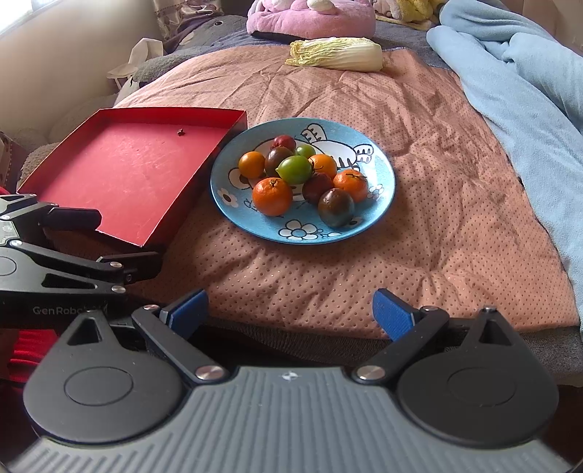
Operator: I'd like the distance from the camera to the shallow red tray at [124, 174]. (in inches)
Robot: 12.7
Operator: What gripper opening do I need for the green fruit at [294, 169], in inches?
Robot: 1.3
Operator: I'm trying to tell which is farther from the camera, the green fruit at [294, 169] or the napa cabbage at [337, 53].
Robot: napa cabbage
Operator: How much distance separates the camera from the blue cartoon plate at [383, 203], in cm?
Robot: 26.4
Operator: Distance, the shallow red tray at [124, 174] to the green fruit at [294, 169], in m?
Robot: 0.244
